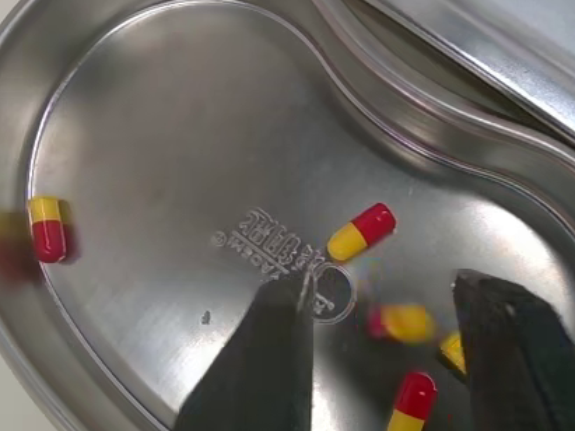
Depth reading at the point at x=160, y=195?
15.8 cm.

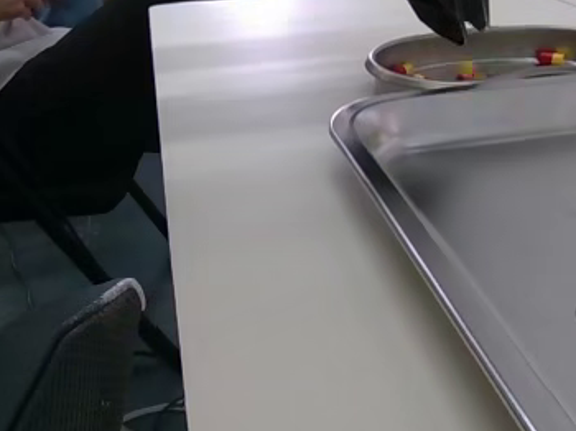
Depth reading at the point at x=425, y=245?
22.1 cm.

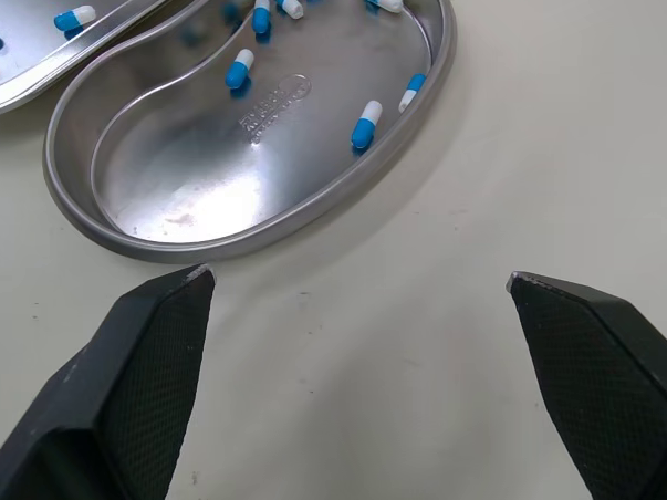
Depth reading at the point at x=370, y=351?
14.4 cm.

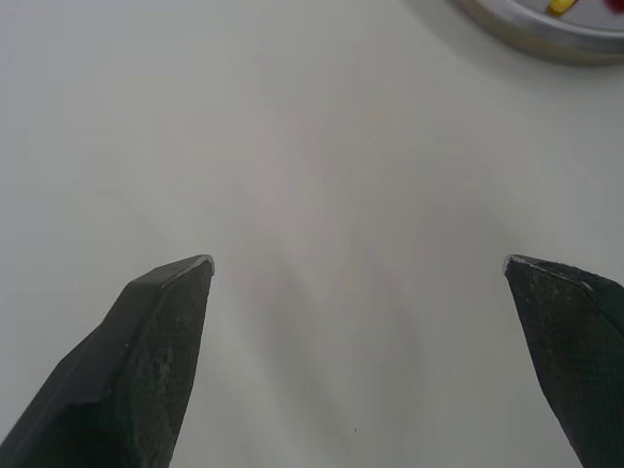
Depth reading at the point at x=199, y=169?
16.5 cm.

